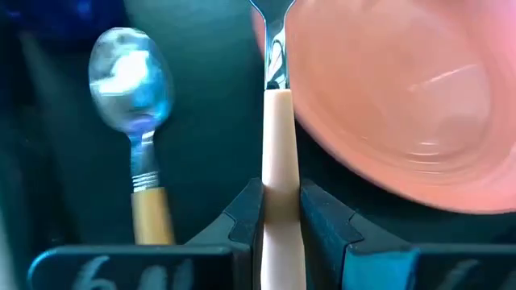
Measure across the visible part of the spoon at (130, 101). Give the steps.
Real span ≈ 12.2 cm
Endpoints: (128, 28), (134, 235)
Apparent span = √((134 − 128)² + (235 − 28)²) = 207 px
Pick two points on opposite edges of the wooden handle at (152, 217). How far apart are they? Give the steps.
Real span ≈ 1.9 cm
Endpoints: (133, 221), (169, 215)
Apparent span = √((169 − 133)² + (221 − 215)²) = 36 px
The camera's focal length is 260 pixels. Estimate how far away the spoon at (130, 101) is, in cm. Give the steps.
Depth = focal length × real span / apparent span = 260 × 12.2 / 207 = 15.3 cm
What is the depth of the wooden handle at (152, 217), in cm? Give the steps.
Depth = focal length × real span / apparent span = 260 × 1.9 / 36 = 13.7 cm
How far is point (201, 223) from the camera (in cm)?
14.6
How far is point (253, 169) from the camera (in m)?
0.162
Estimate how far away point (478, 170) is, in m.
0.168
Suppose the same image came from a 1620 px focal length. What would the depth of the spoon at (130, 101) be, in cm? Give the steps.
Depth = focal length × real span / apparent span = 1620 × 12.2 / 207 = 95.5 cm
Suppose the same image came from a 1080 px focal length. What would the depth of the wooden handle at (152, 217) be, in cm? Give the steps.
Depth = focal length × real span / apparent span = 1080 × 1.9 / 36 = 57.0 cm
